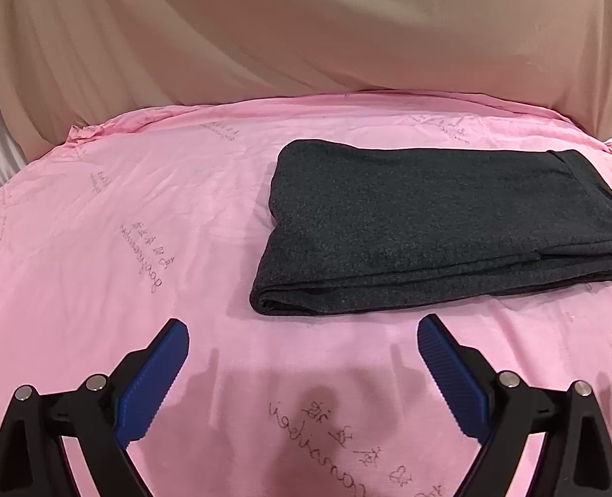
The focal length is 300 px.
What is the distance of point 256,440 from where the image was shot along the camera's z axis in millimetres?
144

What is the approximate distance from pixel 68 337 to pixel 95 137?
0.530 metres

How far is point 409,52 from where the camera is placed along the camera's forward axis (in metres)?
0.328

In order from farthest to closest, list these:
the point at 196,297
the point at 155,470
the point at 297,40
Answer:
the point at 297,40 > the point at 196,297 > the point at 155,470

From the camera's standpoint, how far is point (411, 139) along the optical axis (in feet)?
1.325

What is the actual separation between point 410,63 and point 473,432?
433 millimetres

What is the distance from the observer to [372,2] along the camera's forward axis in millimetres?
271

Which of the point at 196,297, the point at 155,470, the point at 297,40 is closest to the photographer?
the point at 155,470

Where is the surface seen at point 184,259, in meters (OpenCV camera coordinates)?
(-0.109, 0.010, 0.255)

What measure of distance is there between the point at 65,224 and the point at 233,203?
0.807ft

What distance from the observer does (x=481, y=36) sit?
278 mm

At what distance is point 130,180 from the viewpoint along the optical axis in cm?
37.6

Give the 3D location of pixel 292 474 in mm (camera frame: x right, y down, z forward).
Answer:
(-7, 122, 128)

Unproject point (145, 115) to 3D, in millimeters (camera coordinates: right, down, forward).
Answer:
(-321, -264, 495)

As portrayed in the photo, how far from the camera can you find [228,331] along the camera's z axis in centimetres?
20.0

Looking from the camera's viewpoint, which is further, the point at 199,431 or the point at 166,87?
the point at 166,87

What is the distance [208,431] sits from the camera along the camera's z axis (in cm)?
14.7

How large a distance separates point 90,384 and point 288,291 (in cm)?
13.5

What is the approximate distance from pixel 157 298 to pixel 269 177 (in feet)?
0.634

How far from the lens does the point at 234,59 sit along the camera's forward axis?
388 mm

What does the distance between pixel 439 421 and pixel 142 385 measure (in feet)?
0.512

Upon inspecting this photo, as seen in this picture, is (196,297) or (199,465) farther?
(196,297)

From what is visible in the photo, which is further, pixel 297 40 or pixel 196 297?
pixel 297 40
